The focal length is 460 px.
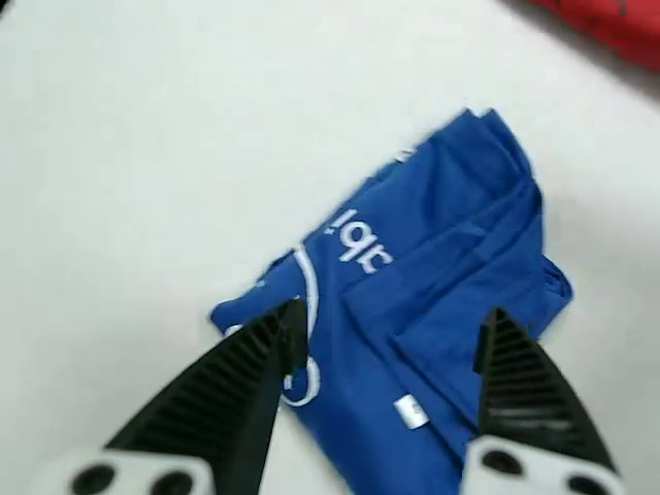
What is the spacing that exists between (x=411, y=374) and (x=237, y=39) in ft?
0.703

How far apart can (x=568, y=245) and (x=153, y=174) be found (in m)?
0.238

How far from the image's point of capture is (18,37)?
0.309 meters

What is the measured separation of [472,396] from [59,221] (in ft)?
0.874

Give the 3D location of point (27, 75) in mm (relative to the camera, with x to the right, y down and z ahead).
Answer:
(-199, -113, 306)

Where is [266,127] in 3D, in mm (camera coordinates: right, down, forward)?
(-37, -70, 271)

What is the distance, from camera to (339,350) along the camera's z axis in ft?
0.791

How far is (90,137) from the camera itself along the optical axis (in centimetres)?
29.5

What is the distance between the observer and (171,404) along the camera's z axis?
0.089 m

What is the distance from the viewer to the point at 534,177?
0.240 m

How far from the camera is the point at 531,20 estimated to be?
9.57 inches

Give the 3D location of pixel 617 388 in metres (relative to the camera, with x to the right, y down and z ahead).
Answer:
(0.142, 0.070, 0.231)

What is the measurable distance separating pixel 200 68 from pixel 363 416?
0.219 m

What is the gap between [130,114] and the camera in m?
0.289

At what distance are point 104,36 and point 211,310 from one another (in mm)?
186

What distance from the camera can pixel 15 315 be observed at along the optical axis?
0.300 meters

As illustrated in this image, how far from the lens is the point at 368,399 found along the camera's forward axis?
9.25 inches

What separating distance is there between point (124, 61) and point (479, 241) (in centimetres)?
23.9
